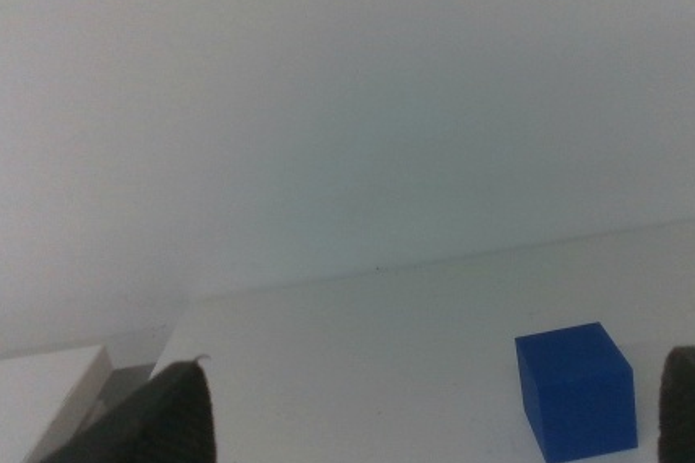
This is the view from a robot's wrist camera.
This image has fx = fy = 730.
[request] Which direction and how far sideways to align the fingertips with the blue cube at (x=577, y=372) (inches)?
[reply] I'd say 3.2 inches right.
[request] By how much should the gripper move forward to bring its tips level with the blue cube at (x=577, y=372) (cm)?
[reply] Estimated 22.4 centimetres.
